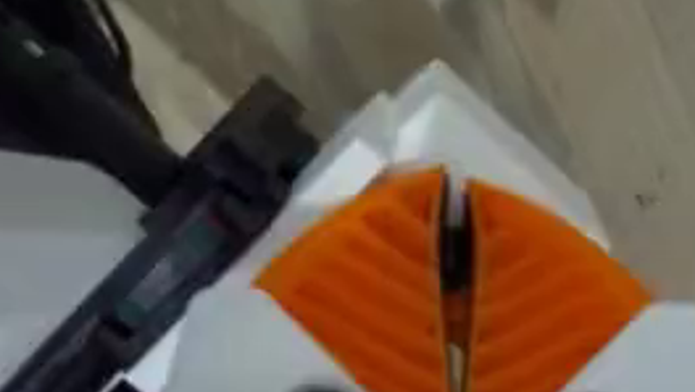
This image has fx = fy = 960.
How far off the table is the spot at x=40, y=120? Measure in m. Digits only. 0.180
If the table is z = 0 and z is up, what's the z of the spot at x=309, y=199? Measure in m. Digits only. 0.185
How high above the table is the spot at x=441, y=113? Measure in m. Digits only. 0.170
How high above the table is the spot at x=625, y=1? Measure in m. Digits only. 0.000
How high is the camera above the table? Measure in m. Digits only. 0.351
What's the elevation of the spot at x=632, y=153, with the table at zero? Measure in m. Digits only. 0.000
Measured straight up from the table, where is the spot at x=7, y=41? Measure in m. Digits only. 0.169
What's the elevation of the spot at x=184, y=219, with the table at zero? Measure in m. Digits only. 0.190
